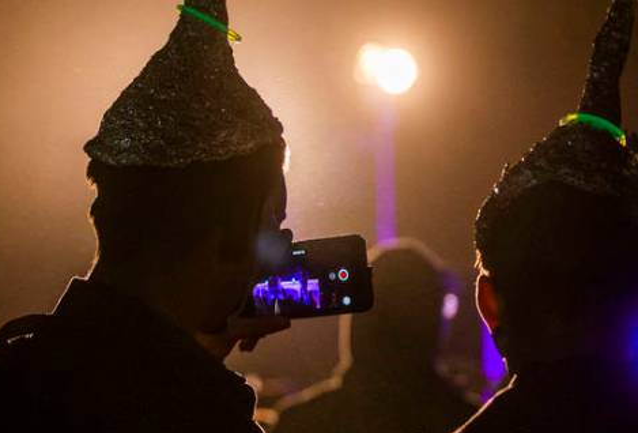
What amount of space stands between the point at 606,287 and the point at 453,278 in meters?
2.57

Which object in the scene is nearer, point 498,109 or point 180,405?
point 180,405

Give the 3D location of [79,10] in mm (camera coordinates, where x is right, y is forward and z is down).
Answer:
(-2085, 7944, -1795)

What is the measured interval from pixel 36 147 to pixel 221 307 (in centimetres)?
827

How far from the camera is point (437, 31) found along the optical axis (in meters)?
8.04

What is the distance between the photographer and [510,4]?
7.85 meters

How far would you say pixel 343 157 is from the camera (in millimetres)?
8700

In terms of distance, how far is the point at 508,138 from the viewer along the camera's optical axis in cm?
848

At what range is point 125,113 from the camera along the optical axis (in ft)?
5.06

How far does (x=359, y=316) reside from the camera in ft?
9.29

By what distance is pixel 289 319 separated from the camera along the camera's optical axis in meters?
2.18

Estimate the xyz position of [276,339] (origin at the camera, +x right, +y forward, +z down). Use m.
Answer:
(-0.44, 9.54, 1.25)

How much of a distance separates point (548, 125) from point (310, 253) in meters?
6.66

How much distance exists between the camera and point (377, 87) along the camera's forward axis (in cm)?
820

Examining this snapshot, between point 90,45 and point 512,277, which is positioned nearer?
point 512,277

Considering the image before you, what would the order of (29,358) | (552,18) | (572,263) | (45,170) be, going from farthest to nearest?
(45,170), (552,18), (572,263), (29,358)

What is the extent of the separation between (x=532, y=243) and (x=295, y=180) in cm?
759

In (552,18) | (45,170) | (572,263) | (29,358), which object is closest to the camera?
(29,358)

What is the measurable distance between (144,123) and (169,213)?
0.18m

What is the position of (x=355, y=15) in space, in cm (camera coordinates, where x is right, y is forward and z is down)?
(31, 797, -172)

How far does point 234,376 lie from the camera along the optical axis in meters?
1.38

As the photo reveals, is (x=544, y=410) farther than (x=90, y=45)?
No

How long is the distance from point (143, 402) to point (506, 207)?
73 cm
